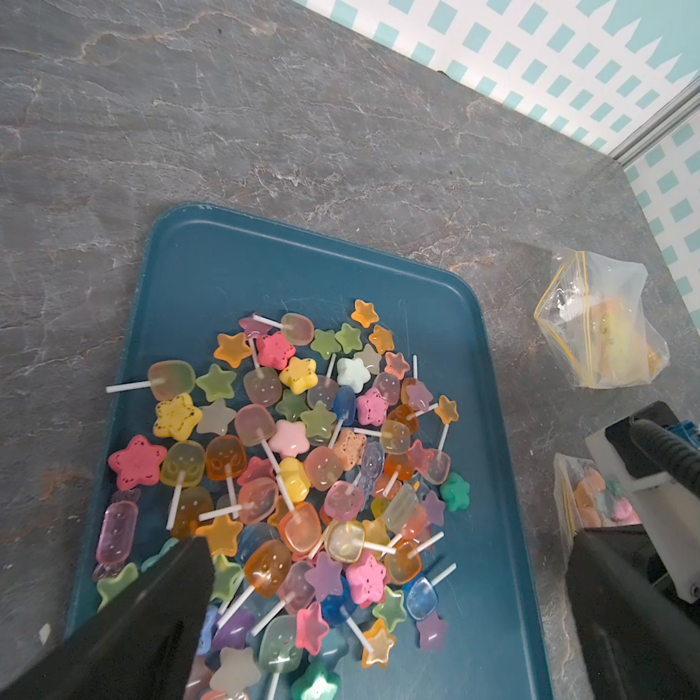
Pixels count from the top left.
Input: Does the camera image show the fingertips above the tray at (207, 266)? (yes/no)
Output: no
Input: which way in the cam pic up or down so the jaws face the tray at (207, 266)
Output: up
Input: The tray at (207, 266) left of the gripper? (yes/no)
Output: yes
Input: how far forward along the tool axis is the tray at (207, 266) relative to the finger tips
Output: about 18.6 centimeters
